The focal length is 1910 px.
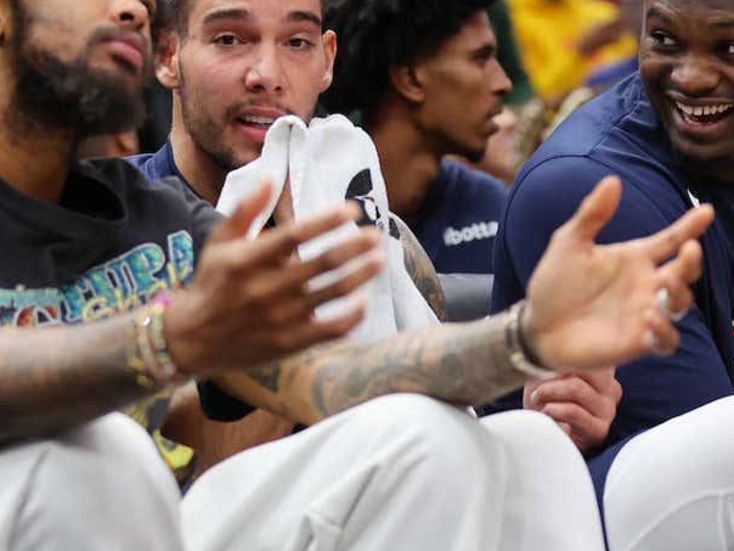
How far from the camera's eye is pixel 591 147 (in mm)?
3140

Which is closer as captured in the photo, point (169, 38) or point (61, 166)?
point (61, 166)

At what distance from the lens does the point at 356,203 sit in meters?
3.10

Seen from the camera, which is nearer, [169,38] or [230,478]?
[230,478]

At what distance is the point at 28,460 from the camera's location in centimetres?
222

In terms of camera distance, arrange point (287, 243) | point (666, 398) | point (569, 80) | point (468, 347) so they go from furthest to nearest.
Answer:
1. point (569, 80)
2. point (666, 398)
3. point (468, 347)
4. point (287, 243)

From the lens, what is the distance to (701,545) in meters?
2.67

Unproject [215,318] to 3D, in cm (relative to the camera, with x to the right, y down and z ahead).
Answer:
(-17, 5, 212)

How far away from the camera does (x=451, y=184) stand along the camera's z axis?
4454 mm

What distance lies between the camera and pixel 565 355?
7.65ft

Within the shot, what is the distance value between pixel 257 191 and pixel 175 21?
5.12ft

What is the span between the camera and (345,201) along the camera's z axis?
310cm

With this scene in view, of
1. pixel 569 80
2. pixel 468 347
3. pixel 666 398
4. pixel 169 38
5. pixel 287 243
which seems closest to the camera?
pixel 287 243

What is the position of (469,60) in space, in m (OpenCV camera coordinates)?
(0.24, -0.51, 4.54)

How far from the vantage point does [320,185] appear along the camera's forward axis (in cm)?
313

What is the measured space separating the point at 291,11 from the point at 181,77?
247 mm

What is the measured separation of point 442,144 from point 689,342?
1.61 metres

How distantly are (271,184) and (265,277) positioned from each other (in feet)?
0.44

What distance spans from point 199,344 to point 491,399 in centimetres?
52

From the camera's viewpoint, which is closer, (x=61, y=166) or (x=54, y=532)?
(x=54, y=532)

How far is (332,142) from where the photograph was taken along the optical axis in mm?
3159

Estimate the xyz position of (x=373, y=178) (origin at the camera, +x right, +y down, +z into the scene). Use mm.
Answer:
(11, -162, 3186)

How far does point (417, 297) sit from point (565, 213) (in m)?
0.28
